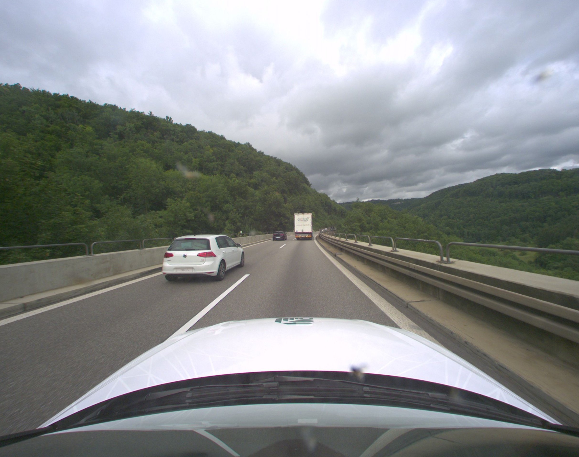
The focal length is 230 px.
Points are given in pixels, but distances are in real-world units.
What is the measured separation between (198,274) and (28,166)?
8722mm

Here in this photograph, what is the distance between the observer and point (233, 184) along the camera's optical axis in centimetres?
6704

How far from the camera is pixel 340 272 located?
317 inches

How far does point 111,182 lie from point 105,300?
5909cm

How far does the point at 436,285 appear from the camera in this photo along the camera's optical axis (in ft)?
14.0

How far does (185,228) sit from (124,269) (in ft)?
157

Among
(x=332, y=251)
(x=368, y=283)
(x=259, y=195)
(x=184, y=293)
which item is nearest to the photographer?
(x=184, y=293)

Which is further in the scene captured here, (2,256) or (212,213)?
(212,213)

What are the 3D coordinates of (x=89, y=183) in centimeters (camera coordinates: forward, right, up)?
(4800, -4106, 914)

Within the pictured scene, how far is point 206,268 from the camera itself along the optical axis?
20.0 ft

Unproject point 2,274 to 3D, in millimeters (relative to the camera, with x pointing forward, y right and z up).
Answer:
(4900, -5987, -952)

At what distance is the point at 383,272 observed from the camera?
7.30 metres

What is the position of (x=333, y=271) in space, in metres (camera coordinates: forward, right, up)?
(8.36, 1.58, -1.55)

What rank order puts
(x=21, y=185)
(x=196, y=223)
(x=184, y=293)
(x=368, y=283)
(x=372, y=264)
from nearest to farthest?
(x=184, y=293) → (x=368, y=283) → (x=372, y=264) → (x=21, y=185) → (x=196, y=223)

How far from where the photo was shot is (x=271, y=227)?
230 ft

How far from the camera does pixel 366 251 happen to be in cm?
854

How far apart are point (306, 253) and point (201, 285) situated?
10200mm

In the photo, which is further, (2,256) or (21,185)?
(21,185)

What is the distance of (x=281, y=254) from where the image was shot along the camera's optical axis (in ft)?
48.0

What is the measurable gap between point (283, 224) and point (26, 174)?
65521mm

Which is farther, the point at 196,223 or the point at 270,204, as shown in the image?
the point at 270,204

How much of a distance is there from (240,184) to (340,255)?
60.3 m

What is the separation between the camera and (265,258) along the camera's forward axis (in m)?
12.8
